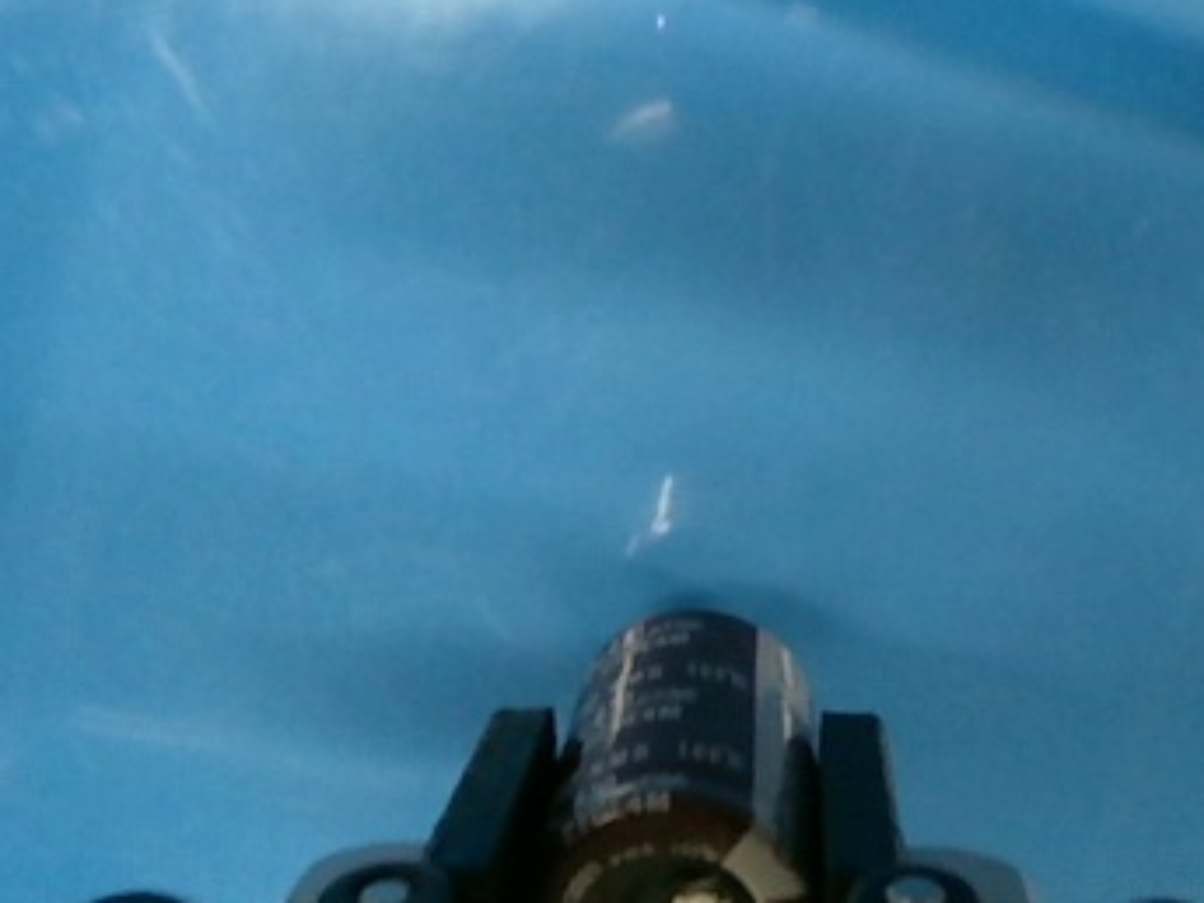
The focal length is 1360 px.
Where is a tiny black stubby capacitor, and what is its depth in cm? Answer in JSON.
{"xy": [680, 824], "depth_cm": 12.9}
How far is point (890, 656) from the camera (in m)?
0.184
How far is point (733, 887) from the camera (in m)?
0.129
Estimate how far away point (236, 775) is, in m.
0.185
